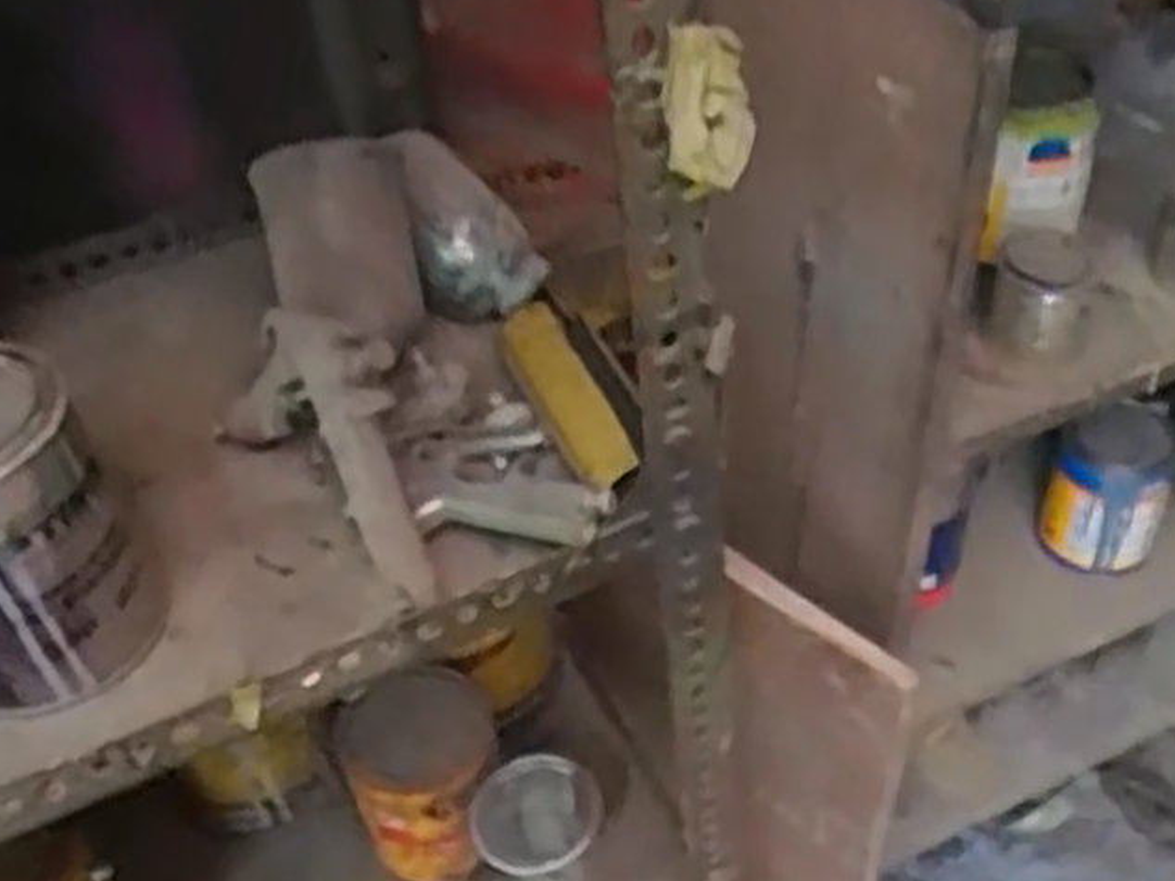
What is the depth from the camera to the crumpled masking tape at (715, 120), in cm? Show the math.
Edge pixels: (700, 21), (716, 192)
Actual size across the view ≈ 6.3 cm
Size in the image = √((716 - 700)² + (192 - 21)²) = 172 px
Focal length ≈ 1370 px
Distance from the camera = focal length · actual size / size in the image = 1370 · 6.3 / 172 = 50.2 cm
